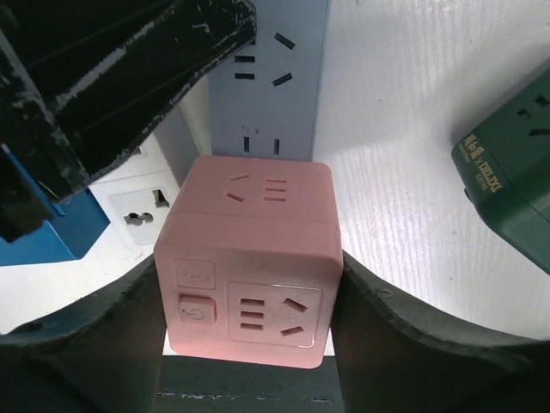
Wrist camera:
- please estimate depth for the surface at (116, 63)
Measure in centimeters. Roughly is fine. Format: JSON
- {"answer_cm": 9}
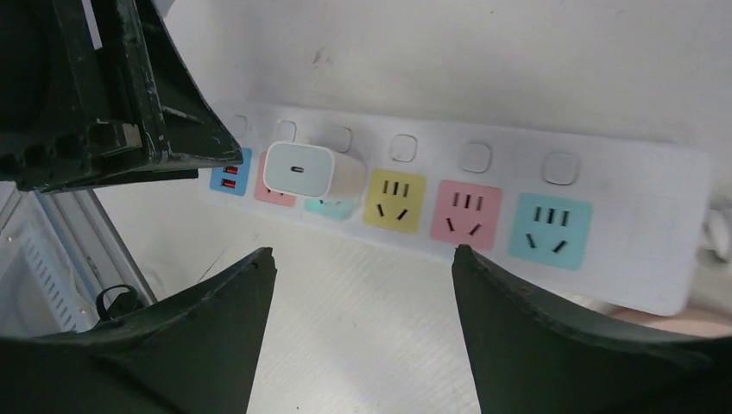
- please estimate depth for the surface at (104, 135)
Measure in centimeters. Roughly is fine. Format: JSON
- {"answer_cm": 14}
